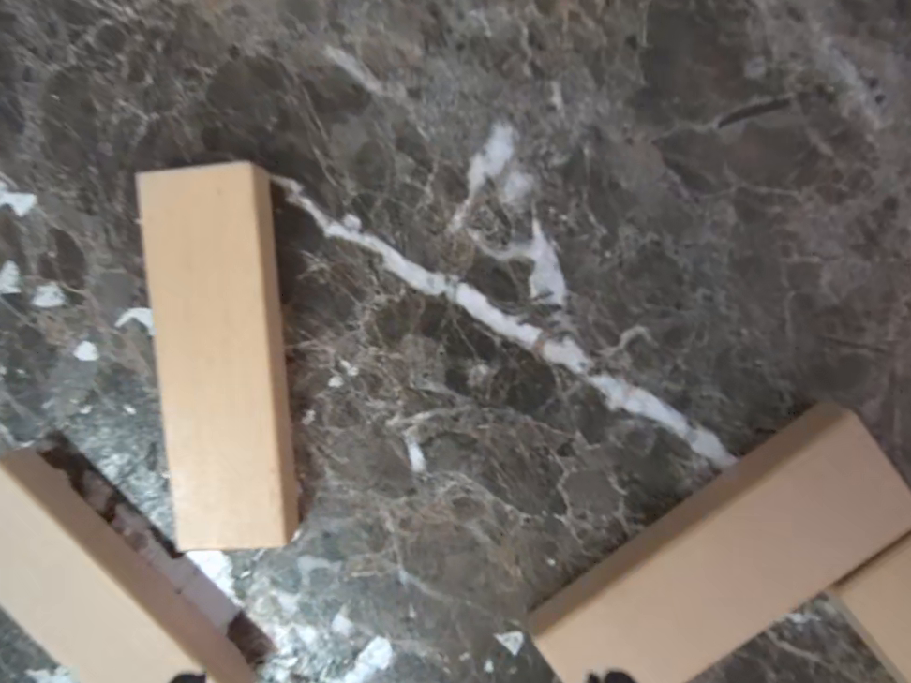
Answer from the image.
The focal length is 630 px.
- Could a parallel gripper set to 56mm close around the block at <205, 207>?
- Yes
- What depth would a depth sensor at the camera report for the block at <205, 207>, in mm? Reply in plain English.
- The depth is 152mm.
